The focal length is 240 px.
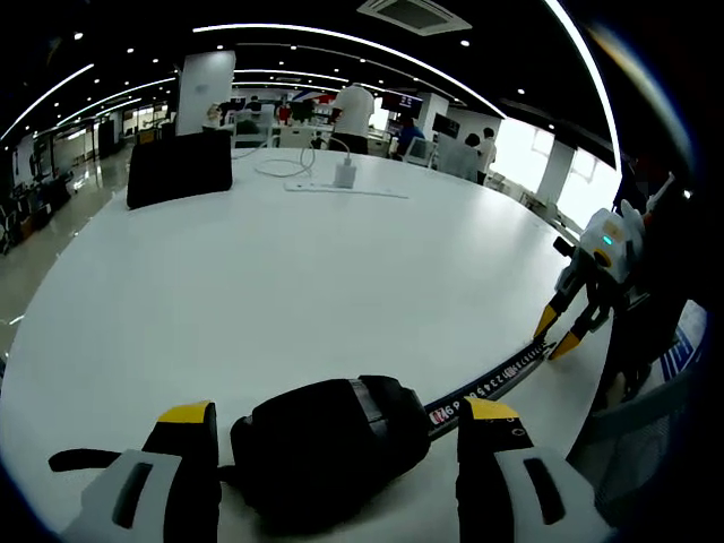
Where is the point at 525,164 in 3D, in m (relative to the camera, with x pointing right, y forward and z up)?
(3.682, 3.499, 2.534)

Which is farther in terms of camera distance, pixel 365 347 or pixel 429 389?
pixel 365 347

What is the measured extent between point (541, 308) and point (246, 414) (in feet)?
1.392

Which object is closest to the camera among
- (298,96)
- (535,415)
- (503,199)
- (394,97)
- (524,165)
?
(535,415)

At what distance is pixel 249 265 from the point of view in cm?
24.6

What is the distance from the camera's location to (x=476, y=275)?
32.9cm

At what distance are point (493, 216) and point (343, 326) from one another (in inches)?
29.20

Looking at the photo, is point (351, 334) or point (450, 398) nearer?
point (450, 398)

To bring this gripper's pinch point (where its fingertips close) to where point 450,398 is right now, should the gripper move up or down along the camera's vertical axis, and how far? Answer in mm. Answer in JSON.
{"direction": "down", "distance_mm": 27}

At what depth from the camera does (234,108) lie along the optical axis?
3727 millimetres

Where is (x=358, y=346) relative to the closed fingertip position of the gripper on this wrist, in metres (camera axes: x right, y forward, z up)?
(0.005, 0.078, 0.009)

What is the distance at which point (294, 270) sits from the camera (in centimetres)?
25.3

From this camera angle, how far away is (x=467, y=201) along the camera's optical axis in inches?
29.13

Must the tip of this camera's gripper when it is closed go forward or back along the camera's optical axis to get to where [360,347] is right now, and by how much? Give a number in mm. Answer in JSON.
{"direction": "forward", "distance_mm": 77}

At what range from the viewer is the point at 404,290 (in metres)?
0.263

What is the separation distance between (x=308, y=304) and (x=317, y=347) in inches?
1.90

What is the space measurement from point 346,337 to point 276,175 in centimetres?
47.8

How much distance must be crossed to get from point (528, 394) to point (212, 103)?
19.200ft

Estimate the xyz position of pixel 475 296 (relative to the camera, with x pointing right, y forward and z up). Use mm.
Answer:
(166, 282, -13)

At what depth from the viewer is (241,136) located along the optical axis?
227.8cm

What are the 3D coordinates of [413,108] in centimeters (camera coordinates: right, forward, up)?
(112.7, 319.9, 307.6)

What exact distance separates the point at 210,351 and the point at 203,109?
568.2 centimetres

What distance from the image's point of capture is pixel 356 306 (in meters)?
0.230

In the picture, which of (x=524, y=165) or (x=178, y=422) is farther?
(x=524, y=165)

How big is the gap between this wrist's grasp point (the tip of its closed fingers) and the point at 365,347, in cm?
7.9

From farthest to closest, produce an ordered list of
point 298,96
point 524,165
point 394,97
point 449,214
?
point 298,96
point 524,165
point 394,97
point 449,214

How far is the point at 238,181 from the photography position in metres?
0.460
